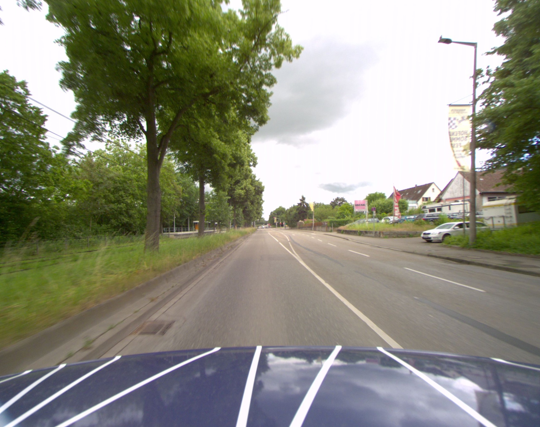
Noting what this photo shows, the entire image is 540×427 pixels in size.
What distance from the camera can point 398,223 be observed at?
1097 inches

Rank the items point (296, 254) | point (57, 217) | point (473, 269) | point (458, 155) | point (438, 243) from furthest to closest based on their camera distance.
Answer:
point (57, 217)
point (438, 243)
point (458, 155)
point (296, 254)
point (473, 269)

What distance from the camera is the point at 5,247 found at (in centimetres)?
1514

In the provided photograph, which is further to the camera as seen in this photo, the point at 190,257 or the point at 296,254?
the point at 296,254

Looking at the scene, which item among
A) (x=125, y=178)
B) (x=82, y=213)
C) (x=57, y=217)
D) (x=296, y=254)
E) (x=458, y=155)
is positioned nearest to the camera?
(x=296, y=254)

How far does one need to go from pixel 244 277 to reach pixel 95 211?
84.4 ft

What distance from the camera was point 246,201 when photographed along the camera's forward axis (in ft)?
116

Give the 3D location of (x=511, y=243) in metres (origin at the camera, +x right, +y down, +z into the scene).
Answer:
(11.70, 1.50, 11.90)

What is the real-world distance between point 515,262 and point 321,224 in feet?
155

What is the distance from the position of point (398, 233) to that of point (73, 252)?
96.1 ft

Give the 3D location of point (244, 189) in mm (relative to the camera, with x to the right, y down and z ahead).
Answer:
(-3442, -3080, 31179)

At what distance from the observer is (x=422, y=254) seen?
1235 cm

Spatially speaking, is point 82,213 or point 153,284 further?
point 82,213

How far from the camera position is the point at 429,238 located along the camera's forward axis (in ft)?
58.5

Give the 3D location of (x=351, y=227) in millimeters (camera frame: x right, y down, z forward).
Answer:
(11585, 2131, 34384)

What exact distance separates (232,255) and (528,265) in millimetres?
12538

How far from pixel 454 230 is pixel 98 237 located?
3336 cm

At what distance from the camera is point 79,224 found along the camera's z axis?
2316 centimetres

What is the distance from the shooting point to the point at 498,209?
18.5m

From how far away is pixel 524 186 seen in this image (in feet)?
41.8

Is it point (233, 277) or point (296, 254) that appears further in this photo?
point (296, 254)

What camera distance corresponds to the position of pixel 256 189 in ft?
112

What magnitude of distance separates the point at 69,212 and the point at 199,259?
21704 millimetres
